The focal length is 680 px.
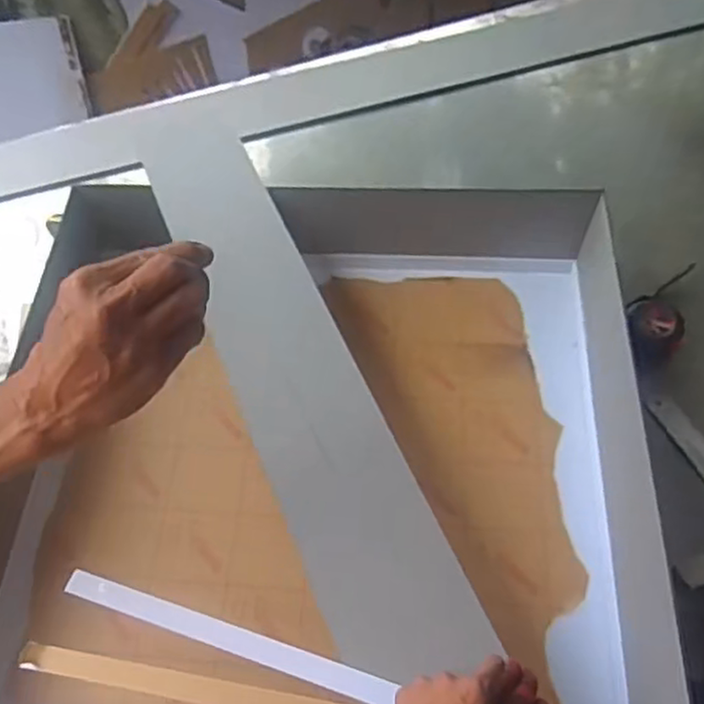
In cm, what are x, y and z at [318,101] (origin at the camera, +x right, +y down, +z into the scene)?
(-7.1, -45.0, 139.3)

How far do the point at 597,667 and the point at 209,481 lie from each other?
54.1 centimetres

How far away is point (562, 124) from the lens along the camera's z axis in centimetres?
128.4

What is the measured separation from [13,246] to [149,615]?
767 millimetres

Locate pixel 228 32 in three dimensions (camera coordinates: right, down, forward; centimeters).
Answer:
(-33.3, -79.3, 192.6)

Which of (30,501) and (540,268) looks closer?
(30,501)

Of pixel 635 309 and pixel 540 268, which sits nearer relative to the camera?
pixel 635 309

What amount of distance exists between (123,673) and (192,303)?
427mm

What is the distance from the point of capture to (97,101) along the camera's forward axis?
1.898m

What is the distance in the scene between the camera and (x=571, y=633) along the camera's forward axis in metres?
0.825

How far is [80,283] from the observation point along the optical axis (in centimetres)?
38.5

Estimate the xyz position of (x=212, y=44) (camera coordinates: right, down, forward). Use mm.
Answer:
(-376, -767, 1927)

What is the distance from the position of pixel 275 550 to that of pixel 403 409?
28.2cm

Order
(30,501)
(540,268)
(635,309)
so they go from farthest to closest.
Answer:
(540,268) > (635,309) > (30,501)

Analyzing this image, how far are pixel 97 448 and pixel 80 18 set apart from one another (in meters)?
1.310

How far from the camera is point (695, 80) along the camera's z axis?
128.1cm

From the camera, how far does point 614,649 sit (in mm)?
767

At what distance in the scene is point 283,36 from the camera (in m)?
1.982

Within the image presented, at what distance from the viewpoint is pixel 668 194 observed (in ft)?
3.750

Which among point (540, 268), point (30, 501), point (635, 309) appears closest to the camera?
point (30, 501)

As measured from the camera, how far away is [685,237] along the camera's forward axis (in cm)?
113.0

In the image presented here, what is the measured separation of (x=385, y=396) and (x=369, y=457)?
26.2 cm
